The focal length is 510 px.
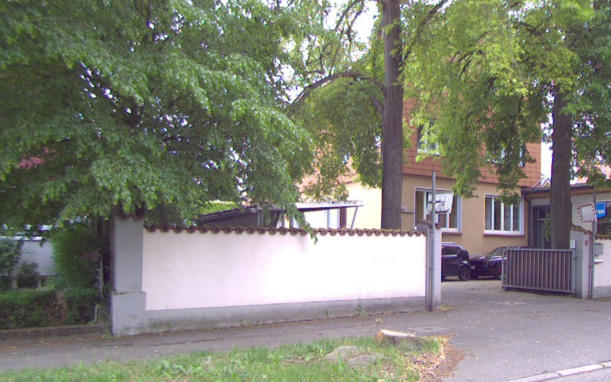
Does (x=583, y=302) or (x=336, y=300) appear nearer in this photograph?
(x=336, y=300)

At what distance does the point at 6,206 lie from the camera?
8445 millimetres

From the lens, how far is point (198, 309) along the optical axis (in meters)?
9.18

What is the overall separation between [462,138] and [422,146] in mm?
5872

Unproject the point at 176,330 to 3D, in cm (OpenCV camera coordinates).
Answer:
(-221, 232, 896)

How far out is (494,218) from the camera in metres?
28.6

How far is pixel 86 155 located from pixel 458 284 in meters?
13.0

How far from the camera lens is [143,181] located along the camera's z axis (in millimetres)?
7183

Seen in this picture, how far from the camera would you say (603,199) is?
26.1m

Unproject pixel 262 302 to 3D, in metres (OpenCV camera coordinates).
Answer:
(-0.80, 2.04, 9.72)

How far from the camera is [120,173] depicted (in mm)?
7319

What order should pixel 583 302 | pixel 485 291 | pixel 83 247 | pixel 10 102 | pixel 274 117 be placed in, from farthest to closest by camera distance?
pixel 485 291
pixel 583 302
pixel 83 247
pixel 10 102
pixel 274 117

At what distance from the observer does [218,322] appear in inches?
366

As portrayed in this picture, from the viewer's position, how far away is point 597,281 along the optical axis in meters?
14.3

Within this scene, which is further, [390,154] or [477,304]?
[390,154]

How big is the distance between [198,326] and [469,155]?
38.6 ft

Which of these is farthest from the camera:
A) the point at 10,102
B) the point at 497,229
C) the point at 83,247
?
the point at 497,229

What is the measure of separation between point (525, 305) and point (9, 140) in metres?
10.6

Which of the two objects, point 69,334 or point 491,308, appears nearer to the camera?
point 69,334

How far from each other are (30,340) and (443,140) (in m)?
12.9

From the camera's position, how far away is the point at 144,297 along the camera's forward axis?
8.86 meters

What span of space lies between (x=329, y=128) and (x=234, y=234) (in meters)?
5.65

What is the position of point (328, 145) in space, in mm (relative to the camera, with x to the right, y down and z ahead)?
(722, -1297, 15578)
